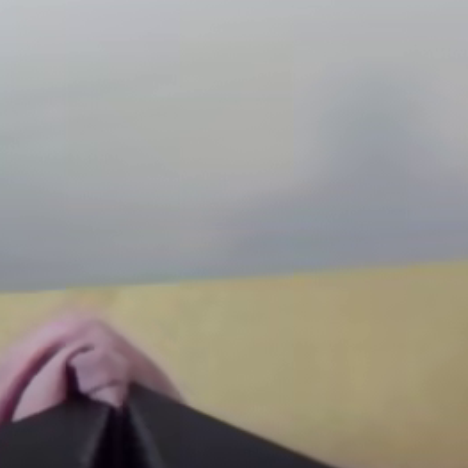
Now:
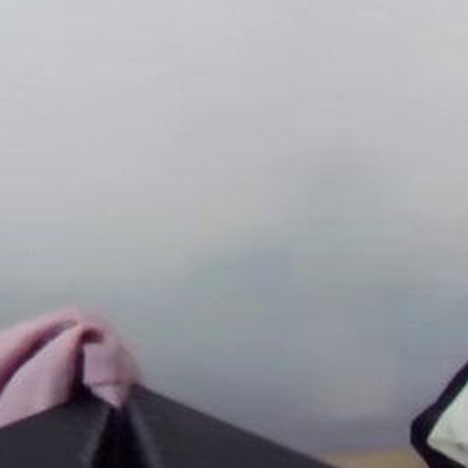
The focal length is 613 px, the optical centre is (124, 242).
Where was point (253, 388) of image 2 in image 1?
[362, 190]
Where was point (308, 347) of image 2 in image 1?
[426, 133]
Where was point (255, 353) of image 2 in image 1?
[364, 140]
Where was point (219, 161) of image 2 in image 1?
out of view
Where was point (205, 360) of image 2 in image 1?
[305, 152]
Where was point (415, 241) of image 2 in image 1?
out of view
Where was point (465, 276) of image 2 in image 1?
out of view
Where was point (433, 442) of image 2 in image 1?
out of view
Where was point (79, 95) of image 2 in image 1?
out of view
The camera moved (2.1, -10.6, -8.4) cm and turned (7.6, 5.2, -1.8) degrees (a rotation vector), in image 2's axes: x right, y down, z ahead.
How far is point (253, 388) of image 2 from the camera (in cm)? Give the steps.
Match in image 1: (362, 190)
Lens distortion: too large to triangulate
Depth ≈ 52.3 cm
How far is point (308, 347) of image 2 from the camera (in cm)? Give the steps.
Match in image 1: (426, 133)
Lens distortion: too large to triangulate
Depth ≈ 49.0 cm
